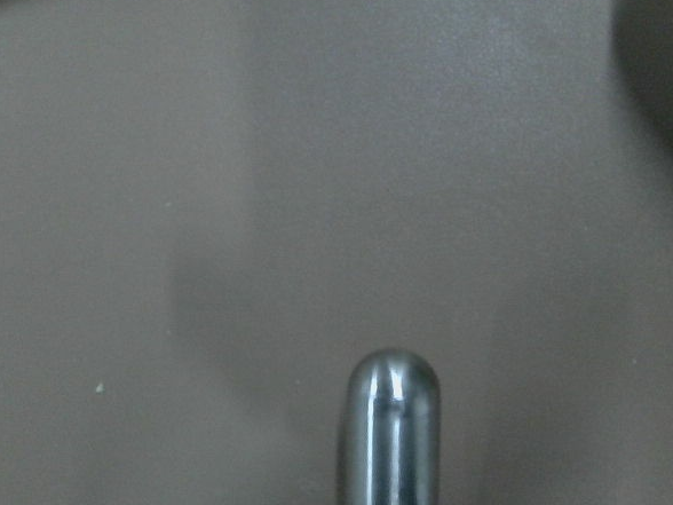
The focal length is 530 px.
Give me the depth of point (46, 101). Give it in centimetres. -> Its depth is about 19.3 cm.
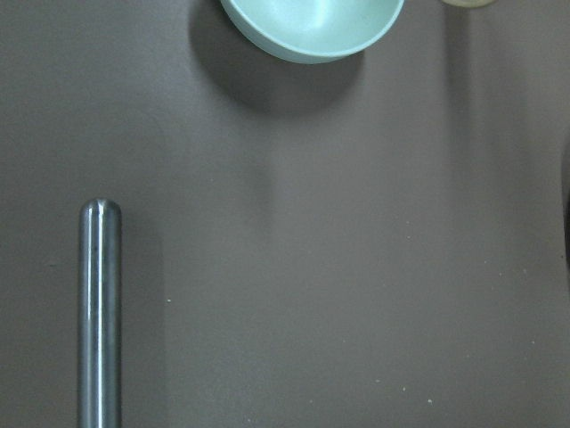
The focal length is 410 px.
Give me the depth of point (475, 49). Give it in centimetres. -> Its depth is about 35.7 cm.
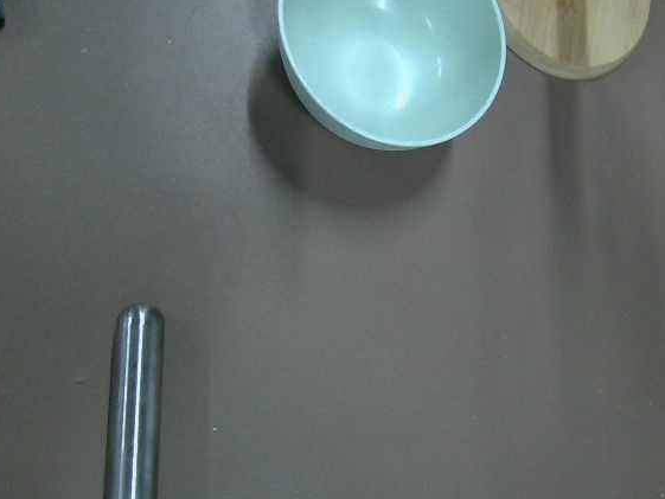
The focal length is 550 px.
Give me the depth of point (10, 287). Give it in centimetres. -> Its depth is about 28.0 cm.
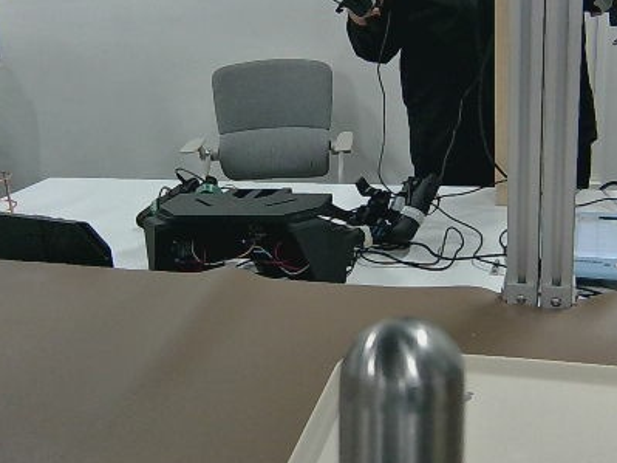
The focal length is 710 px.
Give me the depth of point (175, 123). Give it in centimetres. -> Its depth is about 295.4 cm.
